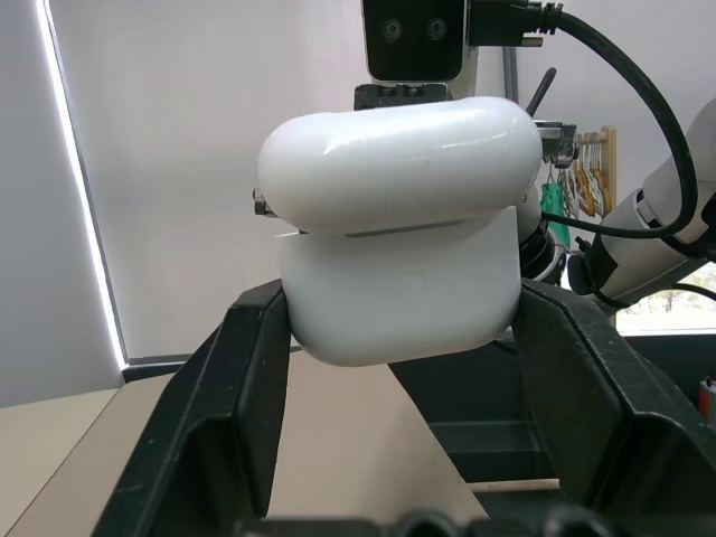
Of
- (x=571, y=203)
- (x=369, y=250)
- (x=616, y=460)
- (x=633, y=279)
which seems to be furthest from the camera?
(x=571, y=203)

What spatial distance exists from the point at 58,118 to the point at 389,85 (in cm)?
117.5

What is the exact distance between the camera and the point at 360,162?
0.074 m

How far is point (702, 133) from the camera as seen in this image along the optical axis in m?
0.237

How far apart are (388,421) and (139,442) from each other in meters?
0.442

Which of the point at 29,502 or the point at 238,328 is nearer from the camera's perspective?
the point at 238,328

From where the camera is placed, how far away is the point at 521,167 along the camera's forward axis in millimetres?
77

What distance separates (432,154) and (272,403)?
0.172ft

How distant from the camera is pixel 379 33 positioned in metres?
0.174

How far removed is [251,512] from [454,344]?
5.1cm

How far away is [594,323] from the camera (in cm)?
7.4

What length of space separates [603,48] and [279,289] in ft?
0.501

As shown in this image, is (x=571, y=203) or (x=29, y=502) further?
(x=571, y=203)

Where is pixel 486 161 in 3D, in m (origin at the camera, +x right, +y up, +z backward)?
(0.022, 0.019, -0.075)

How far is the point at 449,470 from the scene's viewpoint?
38.6 cm

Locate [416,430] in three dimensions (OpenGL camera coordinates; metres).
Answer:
(0.060, -0.163, -0.454)

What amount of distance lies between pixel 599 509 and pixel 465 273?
4.7cm

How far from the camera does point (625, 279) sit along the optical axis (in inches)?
12.57

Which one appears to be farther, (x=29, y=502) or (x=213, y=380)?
(x=29, y=502)

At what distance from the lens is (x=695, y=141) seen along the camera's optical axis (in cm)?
24.1

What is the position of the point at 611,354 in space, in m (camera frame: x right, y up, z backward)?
(0.039, -0.013, -0.067)

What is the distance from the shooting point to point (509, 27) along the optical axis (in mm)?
168

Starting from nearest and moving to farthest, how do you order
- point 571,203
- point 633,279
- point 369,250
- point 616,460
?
point 616,460
point 369,250
point 633,279
point 571,203
